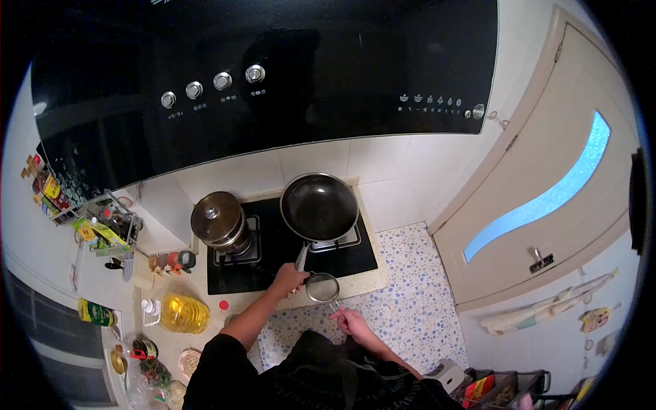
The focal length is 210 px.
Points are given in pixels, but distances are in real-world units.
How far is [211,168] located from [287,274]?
64.3 cm

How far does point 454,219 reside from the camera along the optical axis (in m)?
1.44

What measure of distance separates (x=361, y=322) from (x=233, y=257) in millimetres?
585

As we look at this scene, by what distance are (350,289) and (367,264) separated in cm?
14.0

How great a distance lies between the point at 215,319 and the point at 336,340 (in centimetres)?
95.6

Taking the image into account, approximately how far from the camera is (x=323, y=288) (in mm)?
793

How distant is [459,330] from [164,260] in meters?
2.17

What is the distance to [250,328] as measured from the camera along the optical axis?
403mm

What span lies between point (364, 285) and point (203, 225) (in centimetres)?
68.6

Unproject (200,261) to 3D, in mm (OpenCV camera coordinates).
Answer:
(-595, 296, 869)

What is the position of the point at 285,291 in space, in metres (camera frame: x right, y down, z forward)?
(-0.105, 0.256, 0.549)

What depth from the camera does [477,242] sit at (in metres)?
1.26

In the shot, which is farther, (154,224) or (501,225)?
(501,225)

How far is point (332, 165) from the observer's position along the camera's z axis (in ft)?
3.18

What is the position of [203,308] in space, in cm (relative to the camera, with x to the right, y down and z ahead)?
(-50.4, 45.4, 70.0)

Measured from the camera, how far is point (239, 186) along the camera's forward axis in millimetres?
952

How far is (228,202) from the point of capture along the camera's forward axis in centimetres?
73.4

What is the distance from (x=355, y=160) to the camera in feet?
3.28

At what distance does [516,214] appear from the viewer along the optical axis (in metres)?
0.88
